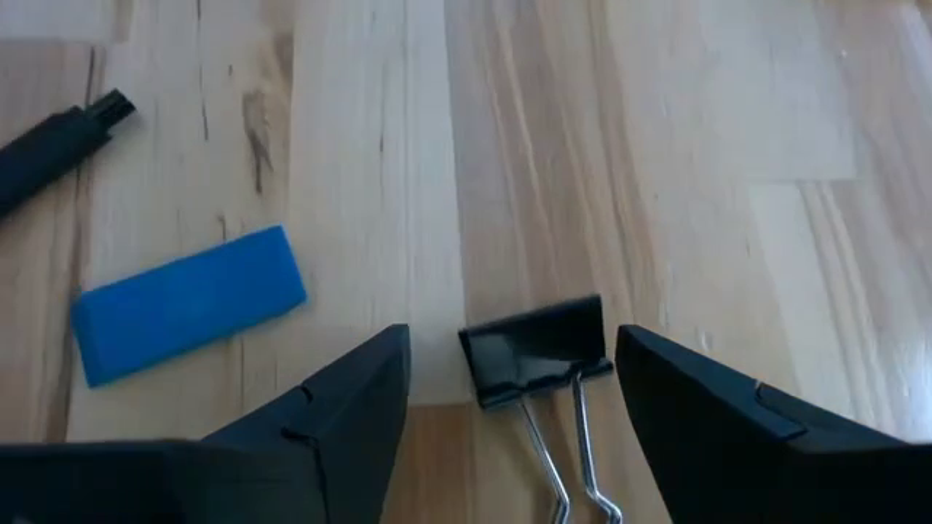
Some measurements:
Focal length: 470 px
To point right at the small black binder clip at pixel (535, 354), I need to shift 0.4 centimeters right and 0.4 centimeters down.
